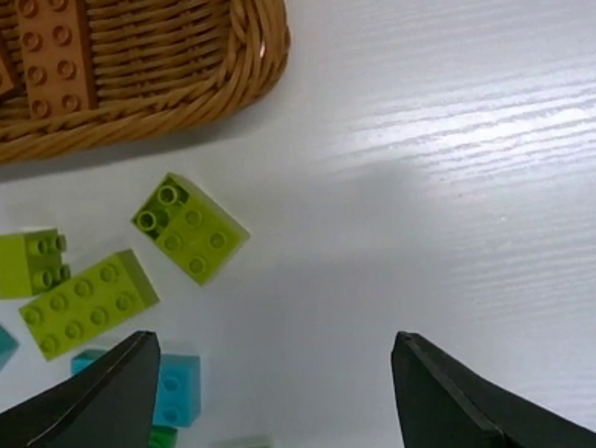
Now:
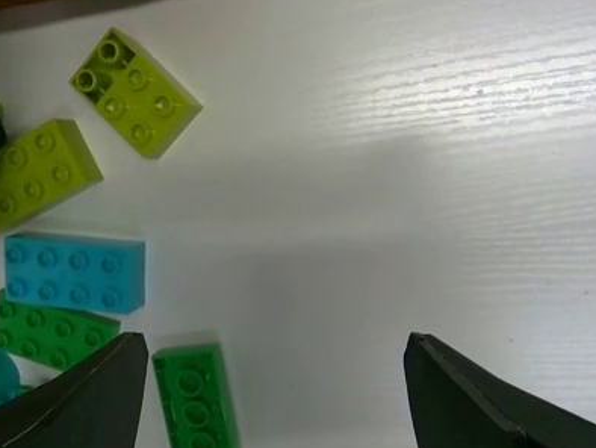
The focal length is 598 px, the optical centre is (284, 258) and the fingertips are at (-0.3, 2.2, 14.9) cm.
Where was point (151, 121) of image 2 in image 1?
[207, 255]
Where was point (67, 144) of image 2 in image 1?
[128, 273]
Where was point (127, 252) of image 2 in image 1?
[187, 372]
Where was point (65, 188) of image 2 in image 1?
[127, 313]
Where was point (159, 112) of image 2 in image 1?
[214, 247]
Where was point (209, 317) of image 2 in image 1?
[260, 417]
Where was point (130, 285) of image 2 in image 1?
[190, 400]
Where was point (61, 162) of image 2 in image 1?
[123, 291]
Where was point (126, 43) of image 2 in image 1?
[182, 186]
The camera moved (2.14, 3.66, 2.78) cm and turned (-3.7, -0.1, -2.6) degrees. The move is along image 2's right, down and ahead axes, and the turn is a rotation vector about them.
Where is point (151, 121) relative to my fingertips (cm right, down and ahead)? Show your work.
Same point in image 1: (207, 255)
Lens distortion: small
Corrected for the turn = (207, 255) rotated by (3.7, 0.1, 2.6) degrees = (209, 213)
Shift in y = 213 - 121 = 92 px
Pixels from centre = 213 - 258 = -45 px
Depth = (focal length * move down - pixels from centre * move ahead) / shift = (598 * 3.66 - (-45) * 2.78) / 92 = (2188.68 - (-125.1)) / 92 = 2313.78 / 92 = 25.1 cm
Right of the camera = (x - centre x) * depth / focal length = (151 - 284) * 25.1 / 598 = -5.6 cm
Down from the camera = (y - centre y) * depth / focal length = (121 - 258) * 25.1 / 598 = -5.8 cm
Offset = (right, down, depth) - fingertips = (-5.6, -5.8, 25.1) - (-0.3, 2.2, 14.9) = (-5.3, -8.0, 10.2) cm
Is that point where the fingertips would close? no
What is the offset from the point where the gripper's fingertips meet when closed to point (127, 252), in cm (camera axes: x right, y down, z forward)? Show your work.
Same point in image 1: (187, 372)
Lens distortion: small
Corrected for the turn = (187, 372) rotated by (3.7, 0.1, 2.6) degrees = (185, 328)
Shift in y = 328 - 252 = 76 px
Pixels from centre = 328 - 258 = 70 px
Depth = (focal length * move down - pixels from centre * move ahead) / shift = (598 * 3.66 - 70 * 2.78) / 76 = (2188.68 - 194.6) / 76 = 1994.08 / 76 = 26.2 cm
Right of the camera = (x - centre x) * depth / focal length = (127 - 284) * 26.2 / 598 = -6.9 cm
Down from the camera = (y - centre y) * depth / focal length = (252 - 258) * 26.2 / 598 = -0.3 cm
Offset = (right, down, depth) - fingertips = (-6.9, -0.3, 26.2) - (-0.3, 2.2, 14.9) = (-6.6, -2.5, 11.3) cm
Is that point where the fingertips would close? no
